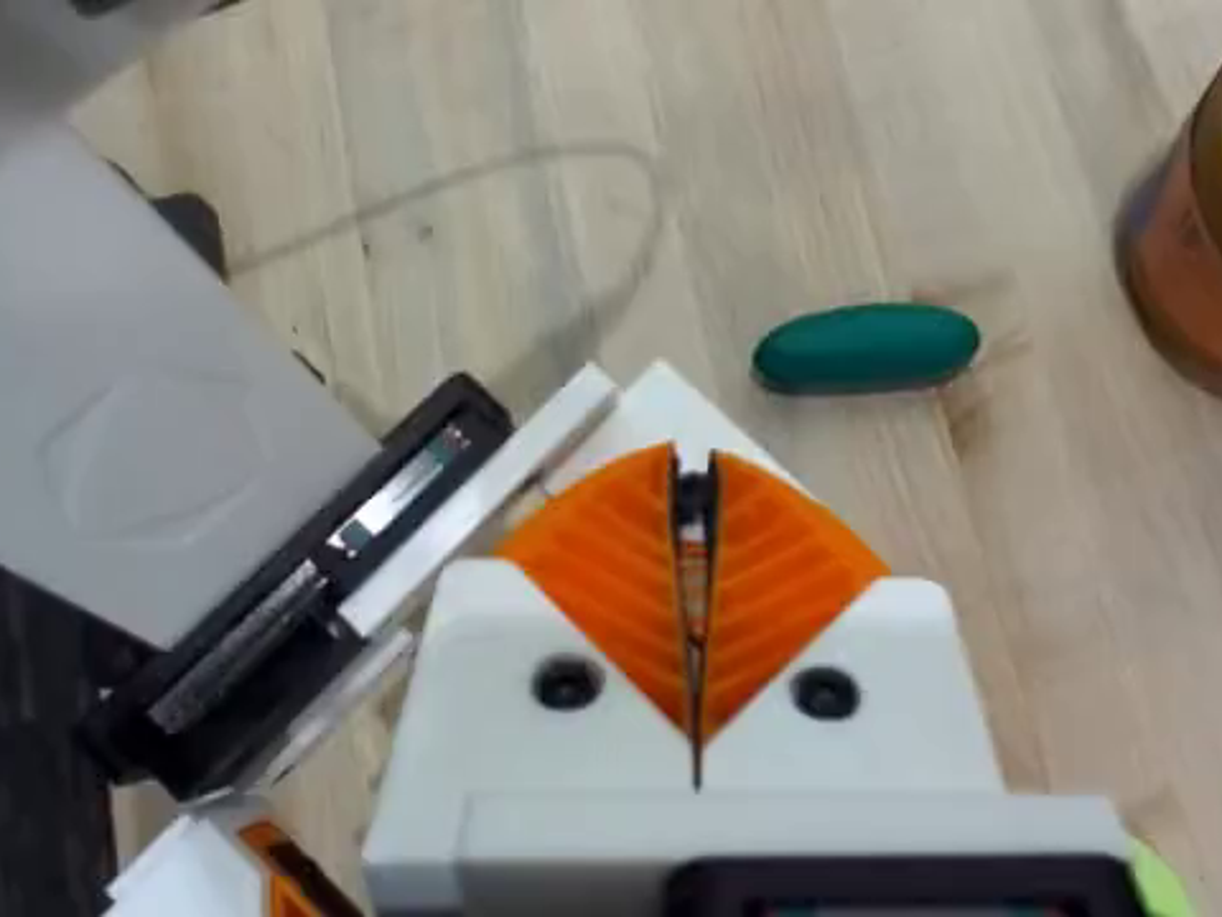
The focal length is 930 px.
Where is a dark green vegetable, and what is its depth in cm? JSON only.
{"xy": [884, 345], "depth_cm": 37.4}
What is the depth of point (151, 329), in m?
0.15
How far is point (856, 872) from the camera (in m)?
0.09
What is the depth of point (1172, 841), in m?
0.36
